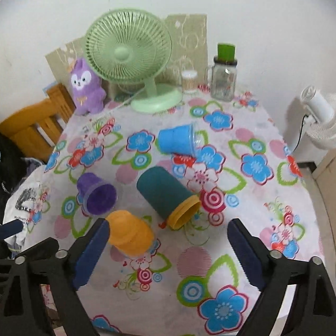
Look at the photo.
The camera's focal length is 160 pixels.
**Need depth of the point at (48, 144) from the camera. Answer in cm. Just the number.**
75.4

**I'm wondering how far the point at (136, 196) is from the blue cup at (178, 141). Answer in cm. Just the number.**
14.0

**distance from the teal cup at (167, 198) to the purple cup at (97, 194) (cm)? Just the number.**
13.4

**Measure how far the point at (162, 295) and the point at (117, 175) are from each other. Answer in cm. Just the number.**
26.5

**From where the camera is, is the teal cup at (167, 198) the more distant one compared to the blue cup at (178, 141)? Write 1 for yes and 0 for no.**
0

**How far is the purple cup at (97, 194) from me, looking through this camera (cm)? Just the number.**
28.1

